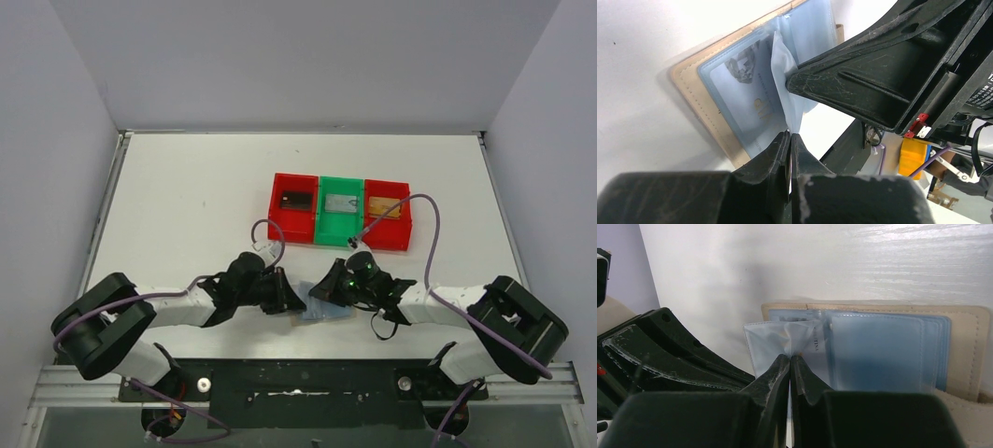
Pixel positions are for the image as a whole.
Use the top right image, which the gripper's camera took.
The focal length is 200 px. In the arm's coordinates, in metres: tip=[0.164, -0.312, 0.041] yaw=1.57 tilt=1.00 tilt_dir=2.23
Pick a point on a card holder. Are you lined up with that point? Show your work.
Card holder: at (689, 89)
Going straight down, the gripper lands at: (765, 126)
Error right in the picture ≈ -0.053 m
Error up in the picture ≈ 0.040 m
Picture right, in the arm's axes = (cos(yaw), sin(yaw)) = (cos(1.57), sin(1.57)) = (0.001, 1.000)
Picture up, in the arm's axes = (-sin(yaw), cos(yaw)) = (-1.000, 0.001)
Move = error right × picture right + error up × picture up = -0.053 × (0.001, 1.000) + 0.040 × (-1.000, 0.001) = (-0.040, -0.053) m
New position = tip + move = (0.164, -0.312) + (-0.040, -0.053) = (0.124, -0.365) m
Length of the move = √((-0.040)² + (-0.053)²) = 0.066 m
Lined up (within 0.02 m)? 0.066 ≥ 0.02, so no
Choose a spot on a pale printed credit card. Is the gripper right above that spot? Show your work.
Pale printed credit card: at (746, 92)
Going straight down, the gripper lands at: (765, 126)
Error right in the picture ≈ -0.016 m
Error up in the picture ≈ 0.031 m
Picture right, in the arm's axes = (cos(yaw), sin(yaw)) = (cos(1.57), sin(1.57)) = (0.001, 1.000)
Picture up, in the arm's axes = (-sin(yaw), cos(yaw)) = (-1.000, 0.001)
Move = error right × picture right + error up × picture up = -0.016 × (0.001, 1.000) + 0.031 × (-1.000, 0.001) = (-0.031, -0.016) m
New position = tip + move = (0.164, -0.312) + (-0.031, -0.016) = (0.133, -0.328) m
Length of the move = √((-0.031)² + (-0.016)²) = 0.035 m
Lined up (within 0.02 m)? 0.035 ≥ 0.02, so no
